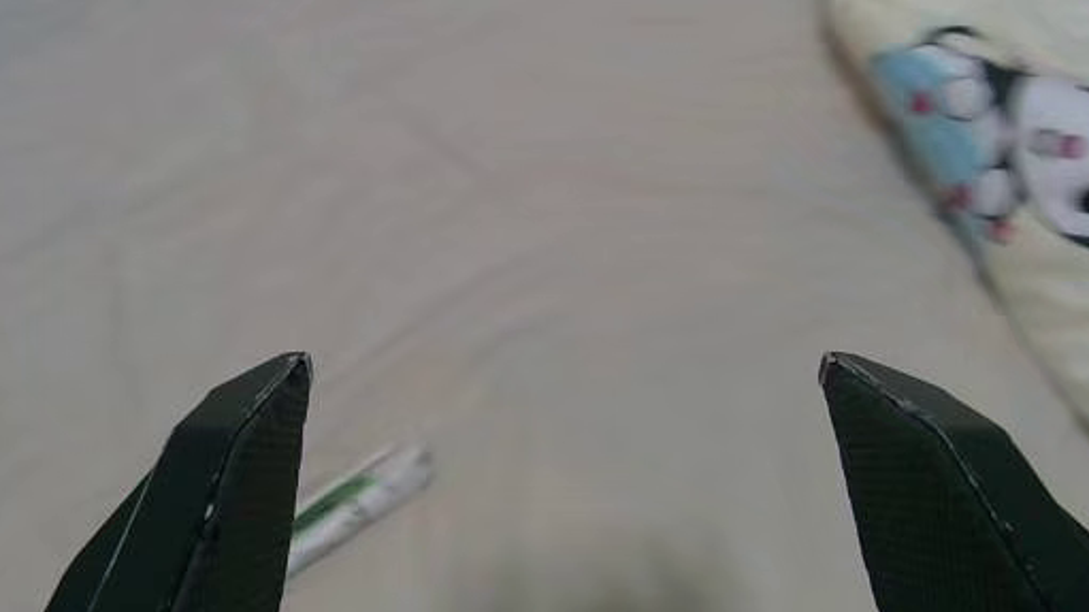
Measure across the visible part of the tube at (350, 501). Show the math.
Actual span: about 2.7 cm
Endpoints: (335, 479), (366, 525)
Apparent span = sqrt((366 - 335)^2 + (525 - 479)^2) = 55 px
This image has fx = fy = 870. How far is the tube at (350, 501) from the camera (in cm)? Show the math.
Depth = focal length * actual span / apparent span = 870 * 2.7 / 55 = 42.7 cm
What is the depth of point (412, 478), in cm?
42.5
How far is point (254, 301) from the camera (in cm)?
52.0
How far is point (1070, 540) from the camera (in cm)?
7.3
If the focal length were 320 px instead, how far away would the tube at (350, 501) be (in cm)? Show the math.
Depth = focal length * actual span / apparent span = 320 * 2.7 / 55 = 15.7 cm
